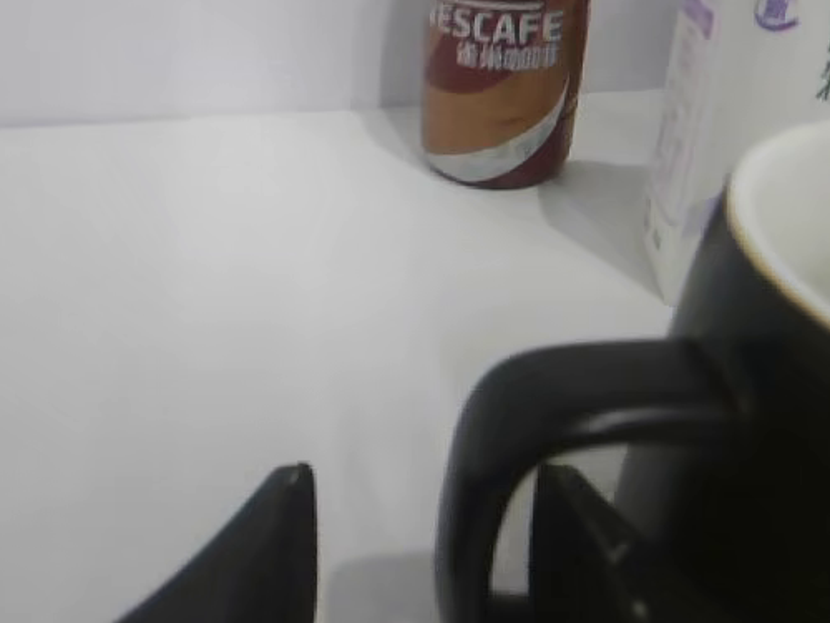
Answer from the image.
[request] Report the white carton located at (x=804, y=25)'s offset above or below the gripper's aim line in the gripper frame.
Options: down 65 mm | up 65 mm
[reply] up 65 mm
[request] Check which is nearer my gripper tips — the handle located at (x=548, y=402) or the dark mug located at (x=774, y=424).
Options: the dark mug | the handle
[reply] the handle
[request] Moving forward 50 mm along where it's aimed, does the hand stay short of the white carton located at (x=804, y=25)?
Options: No | Yes
[reply] Yes
[request] How far do the fingertips need to slide left or right to match up with the white carton located at (x=804, y=25)?
Options: left 90 mm | right 90 mm
[reply] right 90 mm
